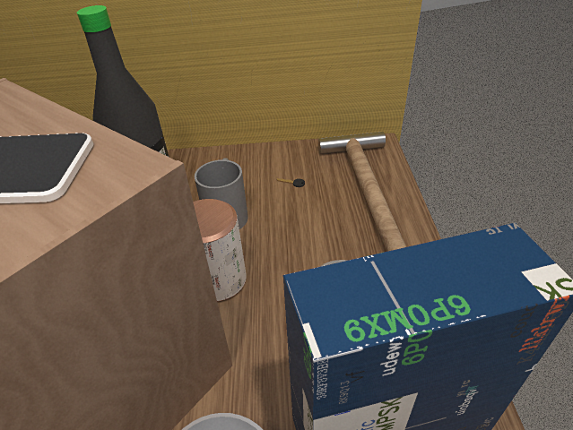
Estimate the depth separation of the surface at (239, 213) relative to the surface at (193, 328). I need it in centimetres. 23.8
Which is nearest the camera out of the box at (417, 347) and the mug at (227, 193)? box
So how far away from us is the surface at (561, 374) in this picture (centimetres)? 119.2
Could you tell me how far apart the surface at (13, 250) and the hammer at (368, 180) really are (centimetres)? 51.4
Okay, the hammer at (368, 180) versus the surface at (462, 91): which one's closer to the camera? hammer at (368, 180)
Find the depth of the surface at (507, 376). I need it in centimetres. 31.5
